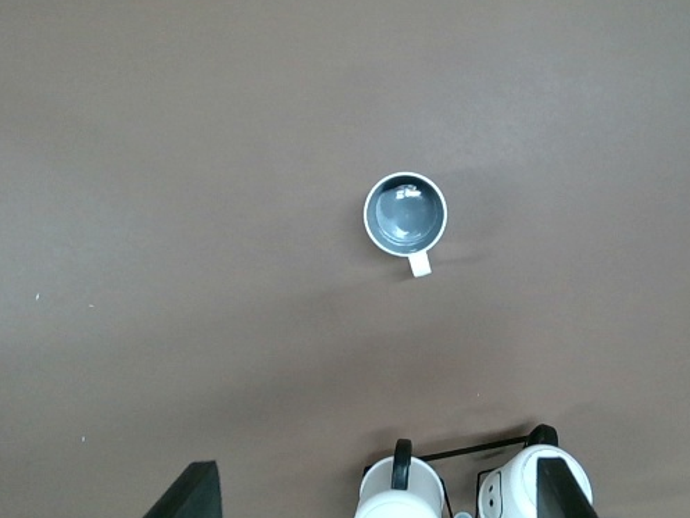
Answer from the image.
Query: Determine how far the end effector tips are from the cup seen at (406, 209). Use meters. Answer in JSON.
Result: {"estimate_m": 0.450}
